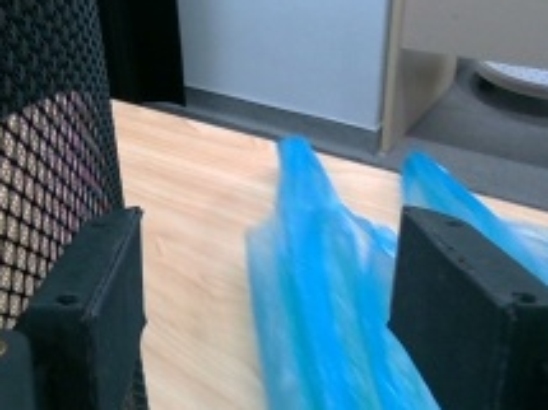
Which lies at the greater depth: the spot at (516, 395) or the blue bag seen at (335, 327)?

blue bag seen at (335, 327)

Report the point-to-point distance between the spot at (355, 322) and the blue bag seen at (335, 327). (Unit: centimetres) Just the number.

1.4

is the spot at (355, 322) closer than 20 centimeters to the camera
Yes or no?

No

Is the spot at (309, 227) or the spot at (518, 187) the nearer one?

spot at (309, 227)

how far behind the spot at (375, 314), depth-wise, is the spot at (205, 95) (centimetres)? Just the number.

158.2

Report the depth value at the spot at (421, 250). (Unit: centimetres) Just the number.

9.6

